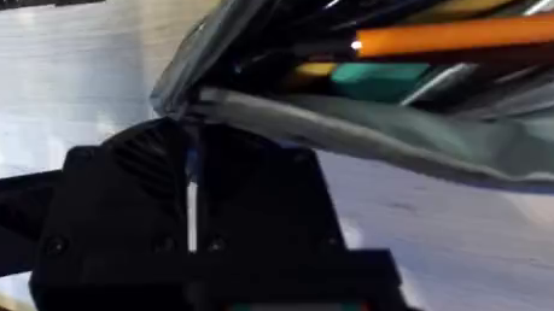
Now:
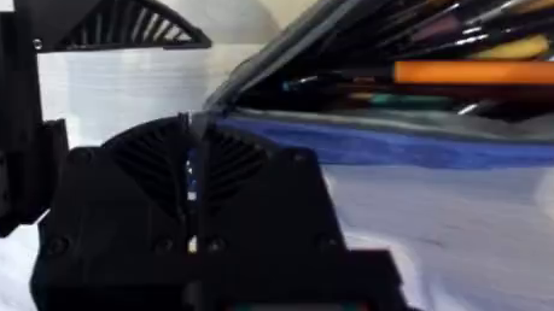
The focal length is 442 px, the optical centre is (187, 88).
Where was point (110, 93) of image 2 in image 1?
[27, 61]
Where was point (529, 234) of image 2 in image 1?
[507, 192]
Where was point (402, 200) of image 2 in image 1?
[368, 164]
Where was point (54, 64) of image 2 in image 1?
out of view
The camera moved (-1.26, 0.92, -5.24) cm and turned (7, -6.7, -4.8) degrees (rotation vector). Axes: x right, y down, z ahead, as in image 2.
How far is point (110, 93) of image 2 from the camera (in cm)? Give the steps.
Same point in image 1: (27, 61)
Lens distortion: small
Without the rotation = (27, 61) rotated by (-7, 6.7, 4.8) degrees = (84, 104)
Disparity in x = 84 − 110 = -26 px
Pixels from centre = 84 − 187 = -103 px
Depth = (focal length × move right − pixels from centre × move ahead) ÷ disparity = (442 × (-1.26) − (-103) × (-5.24)) ÷ (-26) = (-556.92 − 539.72) ÷ (-26) = -1096.64 ÷ (-26) = 42.2 cm
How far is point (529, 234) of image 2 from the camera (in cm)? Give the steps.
Same point in image 1: (507, 192)
Lens distortion: small
Without the rotation = (507, 192) rotated by (-7, 6.7, 4.8) degrees = (596, 298)
Disparity in x = 596 − 529 = 67 px
Pixels from centre = 596 − 187 = 409 px
Depth = (focal length × move right − pixels from centre × move ahead) ÷ disparity = (442 × (-1.26) − 409 × (-5.24)) ÷ 67 = (-556.92 − (-2143.16)) ÷ 67 = 1586.24 ÷ 67 = 23.7 cm
